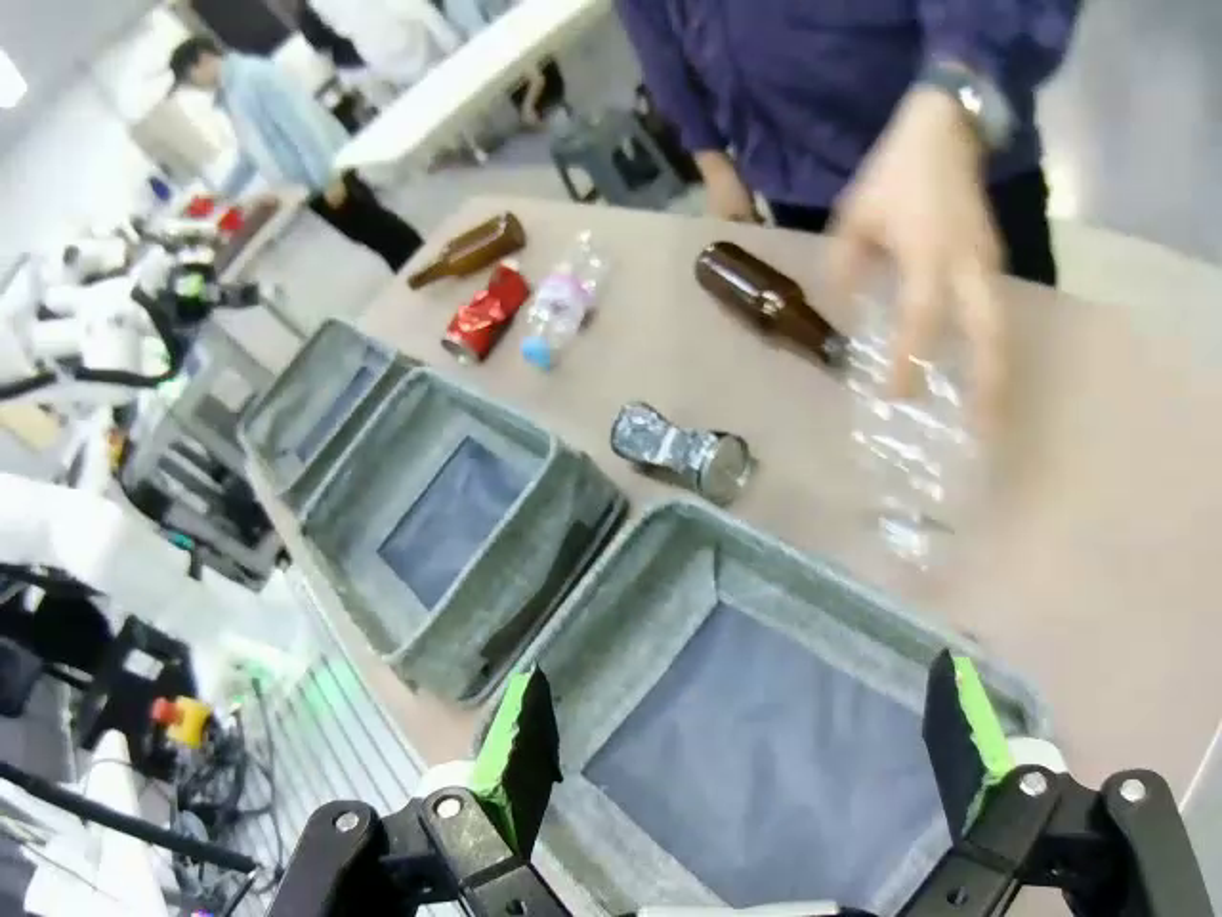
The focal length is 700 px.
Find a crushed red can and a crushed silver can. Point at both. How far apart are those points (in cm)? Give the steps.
Crushed red can: pixel (484, 312), depth ≈ 77.2 cm
Crushed silver can: pixel (676, 447), depth ≈ 50.8 cm
Offset across the image ≈ 25.2 cm
Depth offset = 77.2 − 50.8 = 26.4 cm
Straight-line distance = √(offset across the image² + depth offset²) = √(25.2² + 26.4²) = 36.5 cm
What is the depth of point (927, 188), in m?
0.322
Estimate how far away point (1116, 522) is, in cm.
34.3
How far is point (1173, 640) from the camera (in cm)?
28.9
